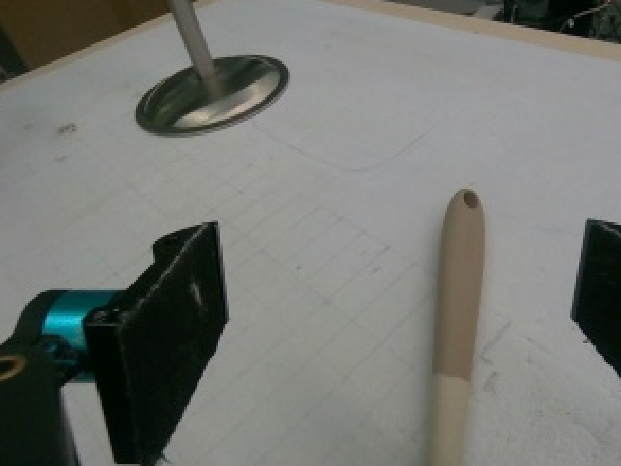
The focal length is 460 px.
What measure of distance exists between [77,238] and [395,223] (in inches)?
8.45

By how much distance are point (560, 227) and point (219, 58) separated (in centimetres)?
40.4

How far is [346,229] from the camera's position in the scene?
0.275 m

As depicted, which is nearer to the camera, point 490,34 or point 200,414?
point 200,414

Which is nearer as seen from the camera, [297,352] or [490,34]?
[297,352]

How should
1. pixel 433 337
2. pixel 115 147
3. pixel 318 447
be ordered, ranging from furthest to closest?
pixel 115 147 > pixel 433 337 > pixel 318 447

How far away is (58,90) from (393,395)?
0.513m

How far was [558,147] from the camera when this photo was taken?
0.937 ft

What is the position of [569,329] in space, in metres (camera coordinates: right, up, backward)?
(0.117, -0.044, -0.198)

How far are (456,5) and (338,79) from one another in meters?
2.151

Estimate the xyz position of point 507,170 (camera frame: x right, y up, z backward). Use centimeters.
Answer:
(12.5, 4.0, -28.1)

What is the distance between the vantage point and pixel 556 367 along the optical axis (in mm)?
187

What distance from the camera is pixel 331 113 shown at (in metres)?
0.375

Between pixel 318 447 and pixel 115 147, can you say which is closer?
pixel 318 447

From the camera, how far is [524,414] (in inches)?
6.99

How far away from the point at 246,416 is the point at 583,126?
0.276 metres

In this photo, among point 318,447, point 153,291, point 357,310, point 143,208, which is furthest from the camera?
point 143,208

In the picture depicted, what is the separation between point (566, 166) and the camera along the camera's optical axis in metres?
0.271

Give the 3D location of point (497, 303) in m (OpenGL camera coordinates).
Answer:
(0.090, -0.034, -0.216)

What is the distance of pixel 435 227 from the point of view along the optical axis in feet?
0.852

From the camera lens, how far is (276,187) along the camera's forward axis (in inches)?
12.56

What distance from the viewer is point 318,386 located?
20.7 cm

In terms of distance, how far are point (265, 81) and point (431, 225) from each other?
243mm
